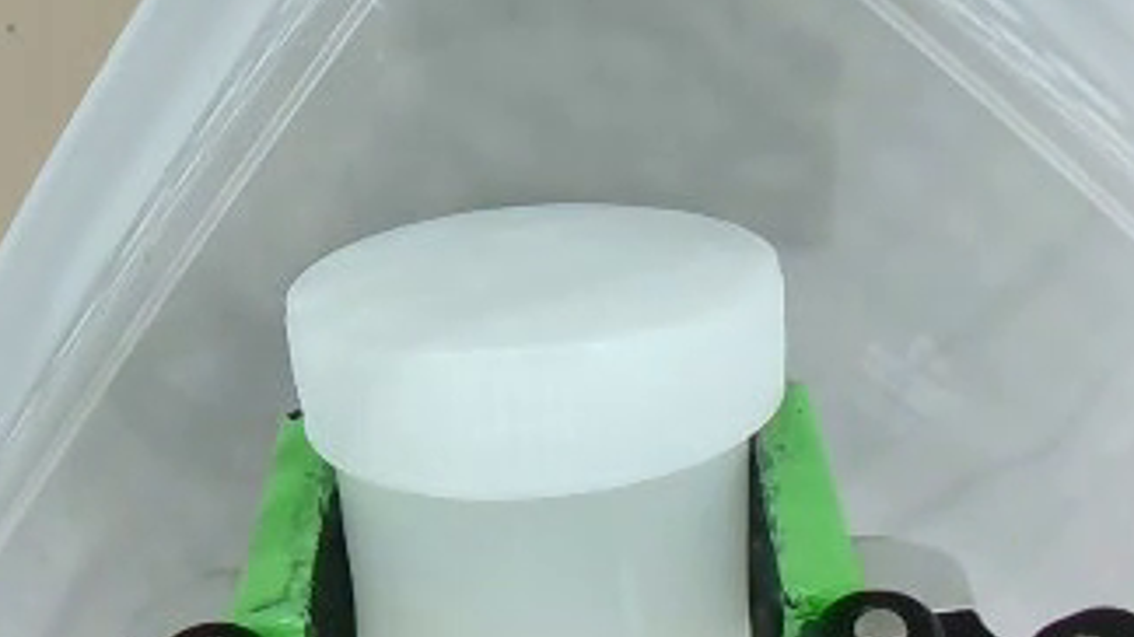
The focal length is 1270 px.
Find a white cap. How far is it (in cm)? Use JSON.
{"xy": [509, 351], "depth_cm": 11.1}
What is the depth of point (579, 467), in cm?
11.2
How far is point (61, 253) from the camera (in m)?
0.082
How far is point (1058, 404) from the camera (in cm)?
17.3
